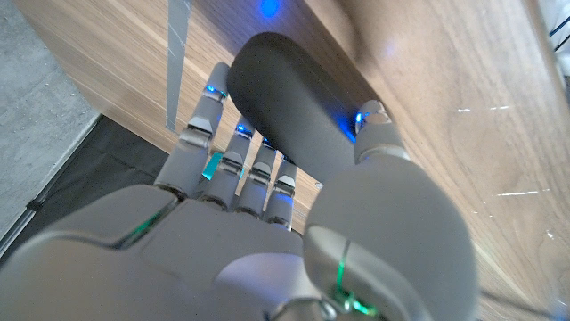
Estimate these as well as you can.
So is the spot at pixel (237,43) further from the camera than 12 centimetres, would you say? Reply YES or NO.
YES

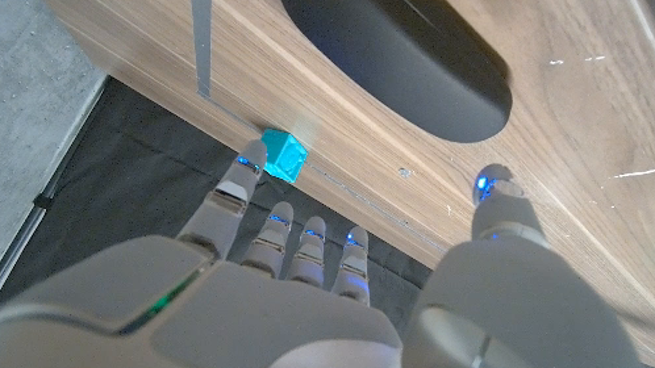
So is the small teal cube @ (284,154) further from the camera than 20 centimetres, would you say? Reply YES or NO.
YES

